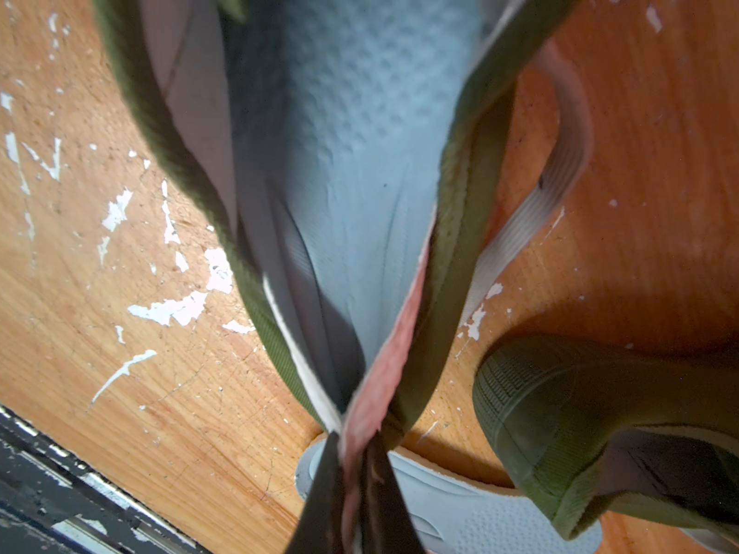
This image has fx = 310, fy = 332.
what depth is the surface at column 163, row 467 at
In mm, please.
Roughly 189 millimeters from the viewpoint.
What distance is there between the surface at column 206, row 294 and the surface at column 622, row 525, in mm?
Somewhere around 347 millimeters.
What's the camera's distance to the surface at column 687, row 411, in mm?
About 136 millimeters from the camera.
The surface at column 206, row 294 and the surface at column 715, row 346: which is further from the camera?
The farther one is the surface at column 715, row 346.
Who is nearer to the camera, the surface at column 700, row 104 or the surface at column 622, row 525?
I'd say the surface at column 700, row 104.
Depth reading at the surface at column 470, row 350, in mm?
180 millimeters from the camera.
